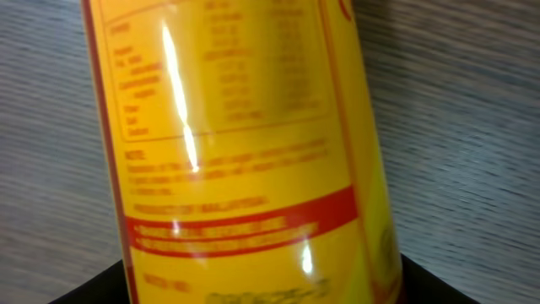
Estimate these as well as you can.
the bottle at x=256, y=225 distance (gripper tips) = 5.1 centimeters
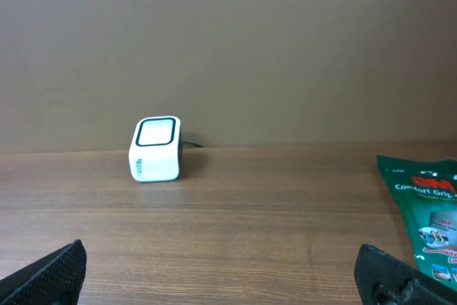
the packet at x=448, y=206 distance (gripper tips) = 43.3 centimeters
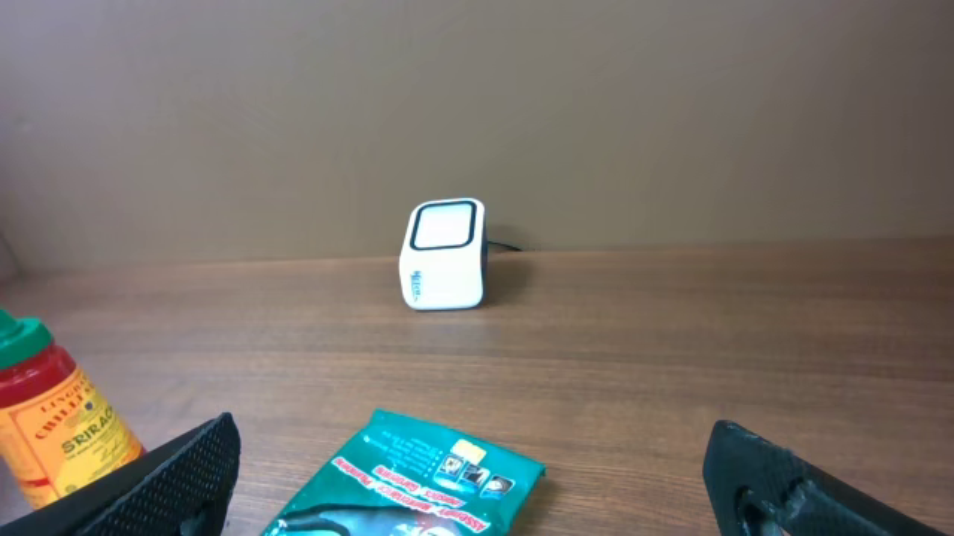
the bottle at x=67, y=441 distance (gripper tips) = 29.4 centimeters
